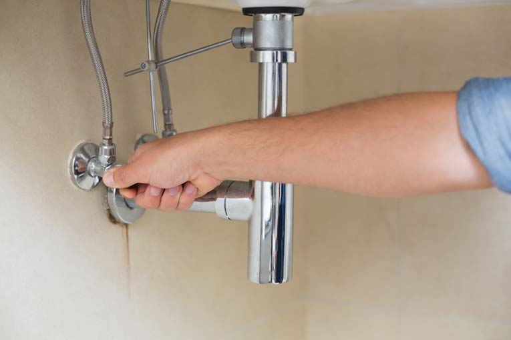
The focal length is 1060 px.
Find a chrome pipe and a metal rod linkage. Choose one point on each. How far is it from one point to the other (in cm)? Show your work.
Chrome pipe: pixel (270, 194), depth ≈ 112.1 cm
Metal rod linkage: pixel (182, 57), depth ≈ 113.4 cm
Offset across the image ≈ 17.5 cm
Depth offset = 113.4 - 112.1 = 1.3 cm
Total distance = sqrt(offset across the image^2 + depth offset^2) = sqrt(17.5^2 + 1.3^2) = 17.5 cm
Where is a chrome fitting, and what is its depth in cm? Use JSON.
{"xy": [273, 57], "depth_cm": 110.2}
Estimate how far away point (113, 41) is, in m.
1.176
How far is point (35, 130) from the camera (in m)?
1.091
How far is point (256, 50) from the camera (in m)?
1.108
